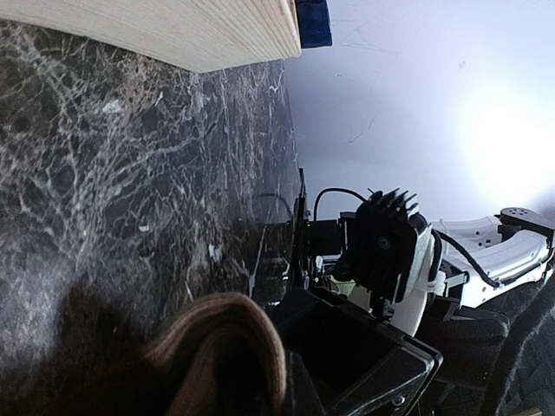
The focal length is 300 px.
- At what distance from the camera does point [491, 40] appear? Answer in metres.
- Depth: 0.463 metres.
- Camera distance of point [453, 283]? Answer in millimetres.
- Roughly 256 millimetres.
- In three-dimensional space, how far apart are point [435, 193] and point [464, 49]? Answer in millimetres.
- approx 359 millimetres
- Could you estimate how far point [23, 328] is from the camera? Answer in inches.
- Point [23, 328] sits about 1.7 inches away.
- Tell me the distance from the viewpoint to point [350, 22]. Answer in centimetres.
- 51.0 centimetres.
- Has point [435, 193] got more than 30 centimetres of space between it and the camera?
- Yes
